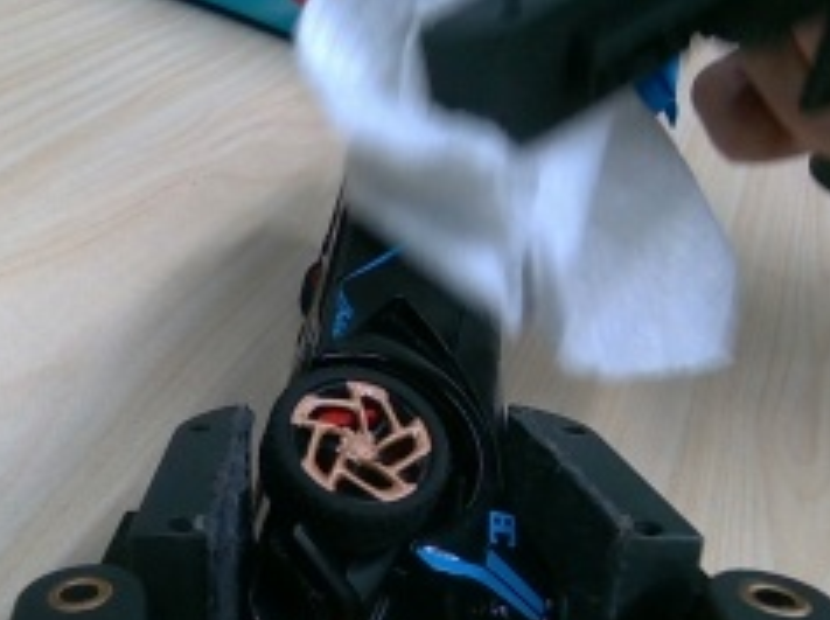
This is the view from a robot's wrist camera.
Order the wheel near 355,450 and the wipe by distance to the camera: which is closest?
Answer:
wheel
How wide must the gripper open to fit around the wheel near 355,450 in inches? Digits only.
Answer:
0.8
